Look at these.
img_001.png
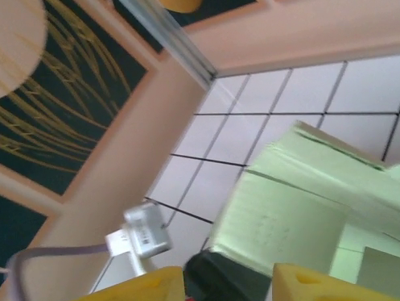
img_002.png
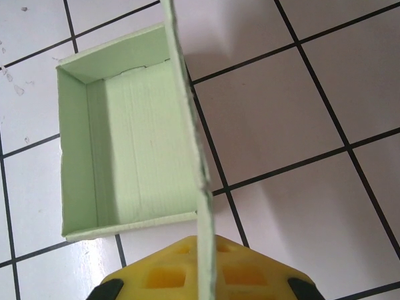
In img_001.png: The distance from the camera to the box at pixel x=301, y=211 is 0.127 meters.
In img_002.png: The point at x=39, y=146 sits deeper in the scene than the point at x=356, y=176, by 0.052 meters.
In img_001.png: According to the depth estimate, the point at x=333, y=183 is 0.118 meters from the camera.
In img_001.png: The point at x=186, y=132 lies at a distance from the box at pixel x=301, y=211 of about 0.541 meters.
